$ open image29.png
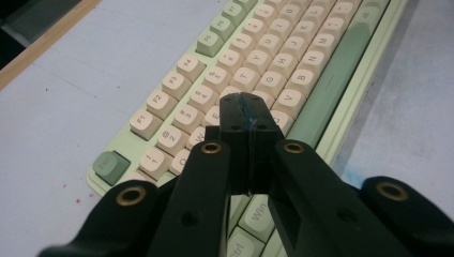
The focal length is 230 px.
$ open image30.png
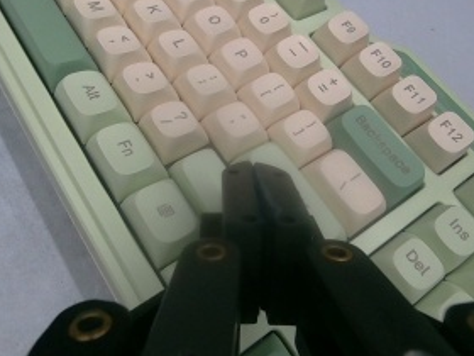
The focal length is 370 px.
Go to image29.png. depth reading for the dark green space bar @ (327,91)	15.1 cm
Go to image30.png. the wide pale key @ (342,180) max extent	2.5 cm
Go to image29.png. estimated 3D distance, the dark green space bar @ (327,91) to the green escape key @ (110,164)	15.0 cm
